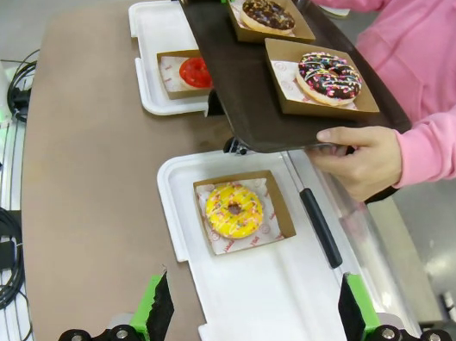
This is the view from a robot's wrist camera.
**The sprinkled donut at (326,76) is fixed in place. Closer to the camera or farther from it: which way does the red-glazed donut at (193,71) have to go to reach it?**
closer

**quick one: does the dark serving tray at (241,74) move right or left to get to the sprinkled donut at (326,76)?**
right

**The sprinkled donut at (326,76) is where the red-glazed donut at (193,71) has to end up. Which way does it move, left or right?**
right

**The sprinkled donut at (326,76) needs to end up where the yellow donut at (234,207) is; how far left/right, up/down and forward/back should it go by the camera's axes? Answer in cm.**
left: 12.7 centimeters / down: 17.8 centimeters / forward: 11.4 centimeters

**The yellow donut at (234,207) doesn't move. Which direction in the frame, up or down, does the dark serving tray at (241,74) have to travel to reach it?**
down

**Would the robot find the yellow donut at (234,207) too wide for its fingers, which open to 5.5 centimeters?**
yes

